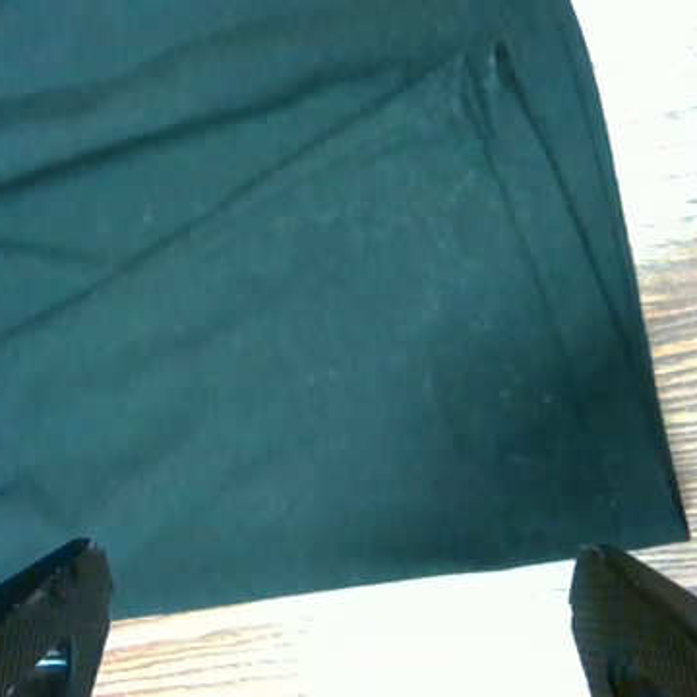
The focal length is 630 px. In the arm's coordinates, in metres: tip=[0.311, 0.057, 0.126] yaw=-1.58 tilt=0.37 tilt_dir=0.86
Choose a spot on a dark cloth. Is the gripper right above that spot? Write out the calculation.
Dark cloth: at (200, 312)
Going straight down, the gripper lands at: (452, 374)
Error right in the picture ~ -0.101 m
Error up in the picture ~ 0.018 m
Picture right, in the arm's axes = (cos(yaw), sin(yaw)) = (cos(-1.58), sin(-1.58)) = (-0.009, -1.000)
Picture up, in the arm's axes = (-sin(yaw), cos(yaw)) = (1.000, -0.009)
Move = error right * picture right + error up * picture up = -0.101 * (-0.009, -1.000) + 0.018 * (1.000, -0.009) = (0.019, 0.101) m
Goal = tip + move = (0.311, 0.057) + (0.019, 0.101) = (0.330, 0.158) m
Distance to move = sqrt(0.019**2 + 0.101**2) = 0.103 m
Lined up (within 0.02 m)? 0.103 >= 0.02, so no
